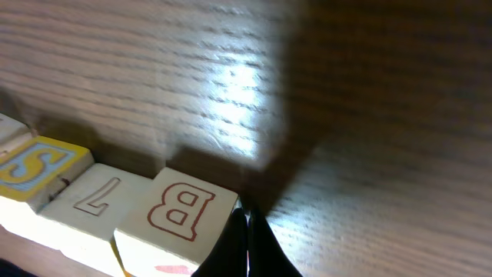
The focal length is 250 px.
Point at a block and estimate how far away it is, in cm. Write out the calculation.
Pixel: (89, 208)
Edges: (77, 260), (104, 165)
Size in the image = sqrt((104 - 77)^2 + (260 - 165)^2) = 99 px
Actual size: about 3.9 cm
Depth = focal length * actual size / size in the image = 250 * 3.9 / 99 = 9.8 cm
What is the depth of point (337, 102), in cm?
6.0
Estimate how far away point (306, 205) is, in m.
0.084
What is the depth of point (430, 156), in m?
0.060
